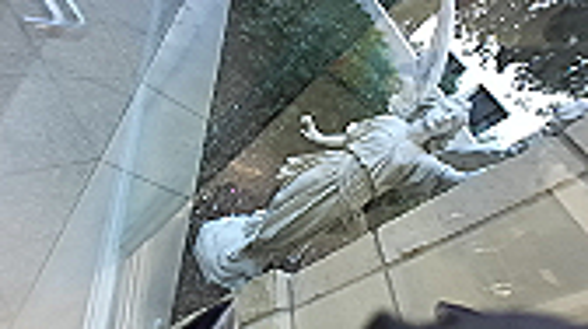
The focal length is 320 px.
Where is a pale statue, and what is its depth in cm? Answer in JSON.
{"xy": [376, 159], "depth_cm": 99.4}
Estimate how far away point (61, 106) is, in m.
1.586
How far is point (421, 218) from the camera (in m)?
0.637
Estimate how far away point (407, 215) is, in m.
0.667
